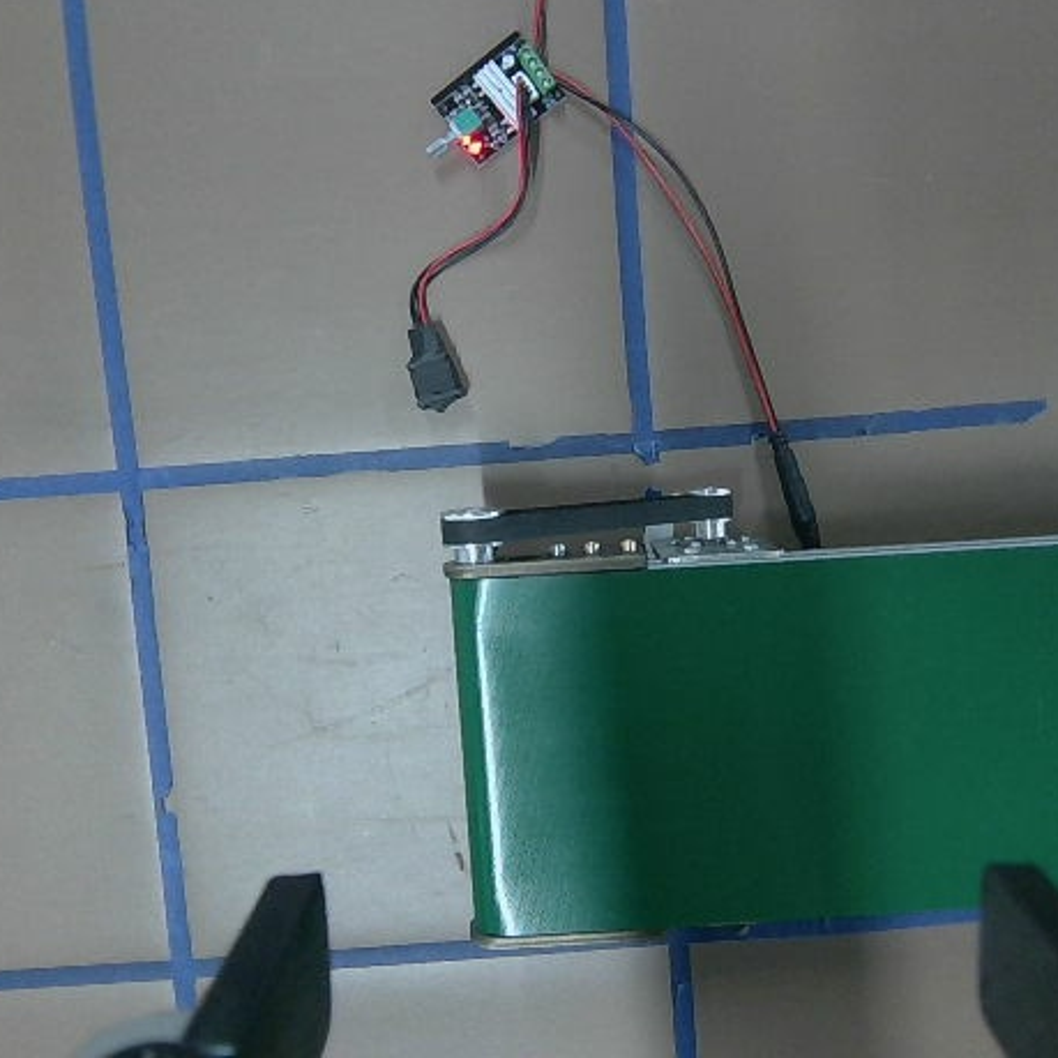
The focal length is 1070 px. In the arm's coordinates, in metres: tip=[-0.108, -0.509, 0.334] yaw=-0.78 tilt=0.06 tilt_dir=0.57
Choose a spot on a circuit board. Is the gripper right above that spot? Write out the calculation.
Circuit board: at (475, 102)
Where the gripper would land: (590, 616)
Gap right in the picture ≈ -0.045 m
Gap up in the picture ≈ 0.222 m
Picture right, in the arm's axes = (cos(yaw), sin(yaw)) = (cos(-0.78), sin(-0.78)) = (0.711, -0.703)
Picture up, in the arm's axes = (-sin(yaw), cos(yaw)) = (0.703, 0.711)
Move = gap right · picture right + gap up · picture up = -0.045 · (0.711, -0.703) + 0.222 · (0.703, 0.711) = (0.124, 0.189) m
Target = tip + move = (-0.108, -0.509) + (0.124, 0.189) = (0.016, -0.320) m
Length of the move = √(0.124² + 0.189²) = 0.226 m
Lined up (within 0.02 m)? 0.226 ≥ 0.02, so no
